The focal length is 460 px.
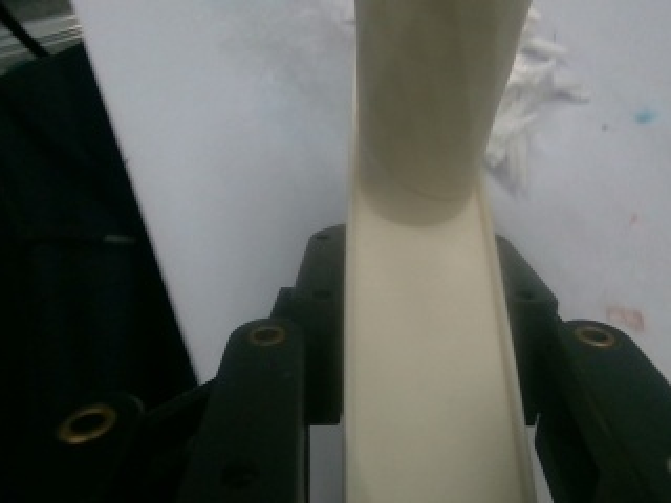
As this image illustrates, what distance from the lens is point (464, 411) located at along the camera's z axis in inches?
2.72

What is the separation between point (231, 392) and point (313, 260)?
0.124ft

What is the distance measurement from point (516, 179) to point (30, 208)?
228mm

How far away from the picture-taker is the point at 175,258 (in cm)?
18.2

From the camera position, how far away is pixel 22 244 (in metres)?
0.21

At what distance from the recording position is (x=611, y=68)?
220 mm

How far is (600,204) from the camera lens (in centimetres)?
18.7

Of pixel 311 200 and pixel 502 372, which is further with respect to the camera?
pixel 311 200

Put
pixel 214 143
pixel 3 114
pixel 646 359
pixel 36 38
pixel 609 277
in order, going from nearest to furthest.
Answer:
pixel 646 359 → pixel 609 277 → pixel 214 143 → pixel 3 114 → pixel 36 38

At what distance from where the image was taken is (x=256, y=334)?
7.5cm

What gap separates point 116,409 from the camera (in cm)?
6.3

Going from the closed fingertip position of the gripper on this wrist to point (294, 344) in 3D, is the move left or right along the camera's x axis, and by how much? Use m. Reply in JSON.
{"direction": "left", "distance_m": 0.023}

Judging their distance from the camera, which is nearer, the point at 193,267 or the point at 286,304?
the point at 286,304

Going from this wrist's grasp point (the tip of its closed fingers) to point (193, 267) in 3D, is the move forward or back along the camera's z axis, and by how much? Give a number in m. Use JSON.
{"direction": "forward", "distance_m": 0.069}

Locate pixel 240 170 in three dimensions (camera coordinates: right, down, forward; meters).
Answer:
(-0.040, -0.035, 0.198)

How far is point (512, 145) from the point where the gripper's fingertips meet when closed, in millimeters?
122

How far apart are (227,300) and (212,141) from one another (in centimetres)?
7.5

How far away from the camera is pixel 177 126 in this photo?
209mm

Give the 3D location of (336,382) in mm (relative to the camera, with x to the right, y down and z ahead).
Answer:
(0, 22, 77)

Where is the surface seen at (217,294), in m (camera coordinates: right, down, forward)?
(-0.044, 0.016, 0.175)

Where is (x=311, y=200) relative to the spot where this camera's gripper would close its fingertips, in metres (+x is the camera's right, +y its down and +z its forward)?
(-0.027, -0.028, 0.080)

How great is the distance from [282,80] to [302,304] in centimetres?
16.6

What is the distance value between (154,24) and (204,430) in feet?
0.79

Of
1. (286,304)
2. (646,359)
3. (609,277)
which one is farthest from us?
(609,277)

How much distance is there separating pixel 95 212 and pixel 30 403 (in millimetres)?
95

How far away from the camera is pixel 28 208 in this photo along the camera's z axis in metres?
0.23
